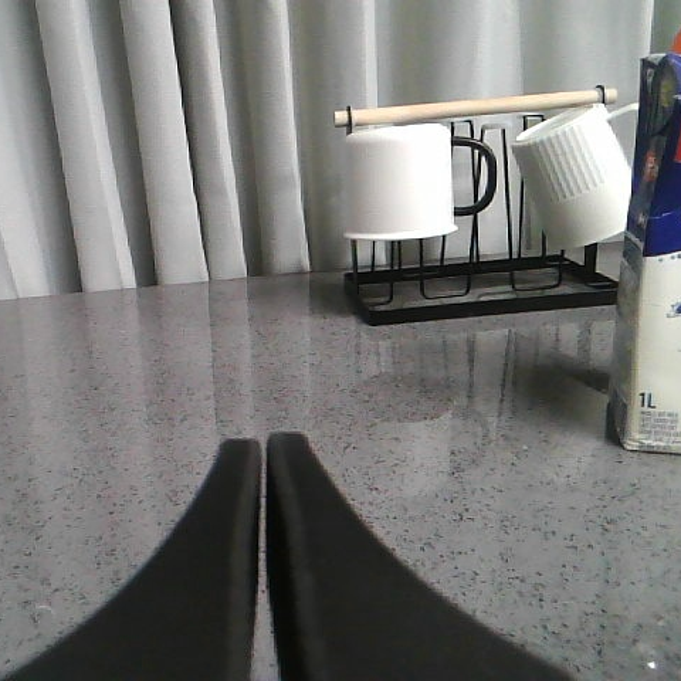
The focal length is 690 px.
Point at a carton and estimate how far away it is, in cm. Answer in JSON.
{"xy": [670, 389], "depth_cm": 36.7}
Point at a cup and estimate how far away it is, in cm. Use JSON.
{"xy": [399, 199], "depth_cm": 55.2}
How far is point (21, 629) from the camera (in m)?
0.286
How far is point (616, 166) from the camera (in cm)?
55.3
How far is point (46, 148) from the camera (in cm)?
75.6
